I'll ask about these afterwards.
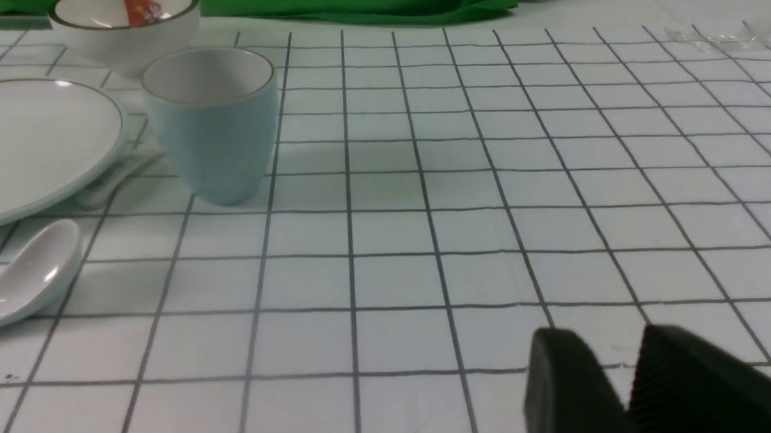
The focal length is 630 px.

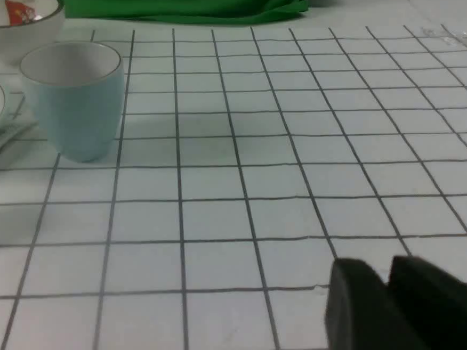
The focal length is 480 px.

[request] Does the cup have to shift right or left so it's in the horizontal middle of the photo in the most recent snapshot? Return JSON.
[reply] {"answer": "right"}
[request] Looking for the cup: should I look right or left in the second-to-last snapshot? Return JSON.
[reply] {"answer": "left"}
